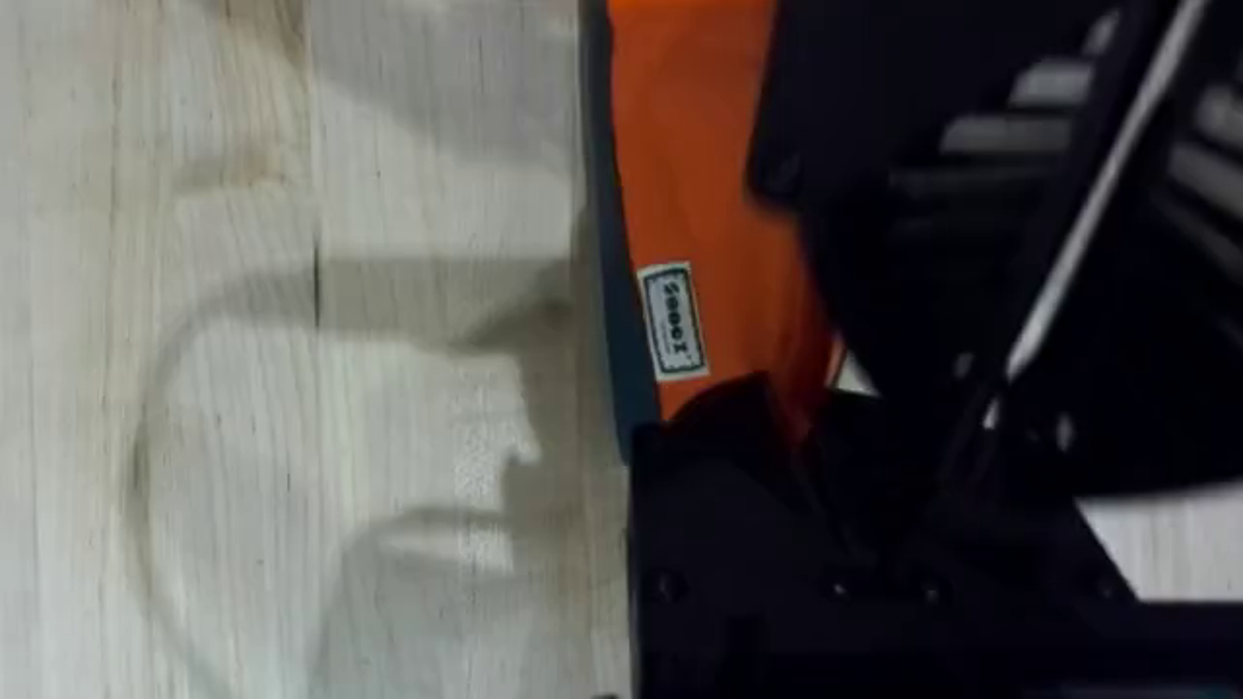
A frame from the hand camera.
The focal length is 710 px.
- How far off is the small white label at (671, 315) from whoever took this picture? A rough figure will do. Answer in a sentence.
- From where the picture was taken, the small white label at (671, 315) is about 8 in away.
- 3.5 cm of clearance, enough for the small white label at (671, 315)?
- yes
